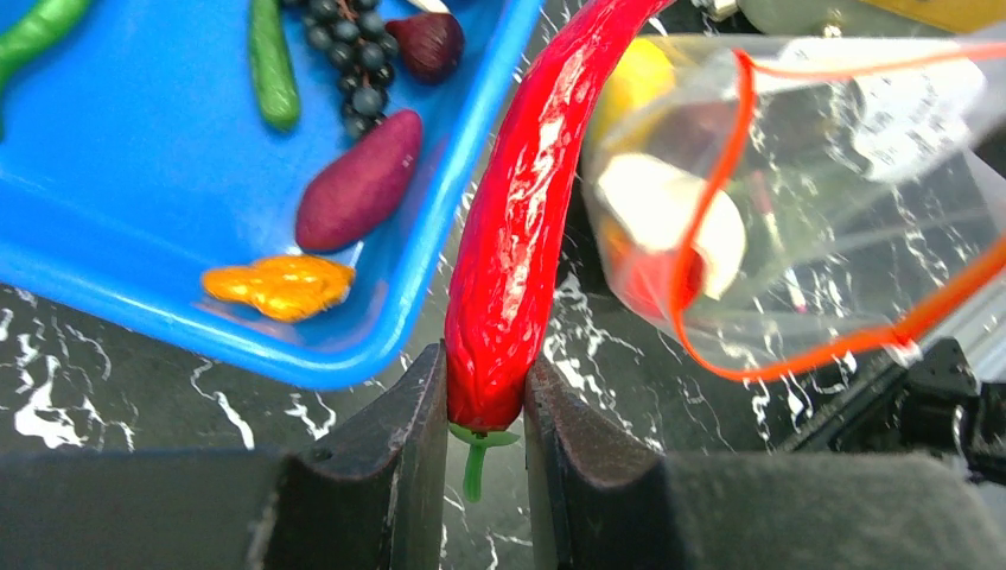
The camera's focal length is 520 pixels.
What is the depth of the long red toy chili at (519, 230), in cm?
12.5
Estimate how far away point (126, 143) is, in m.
0.330
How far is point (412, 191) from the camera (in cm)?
32.3
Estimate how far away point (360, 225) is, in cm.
33.5
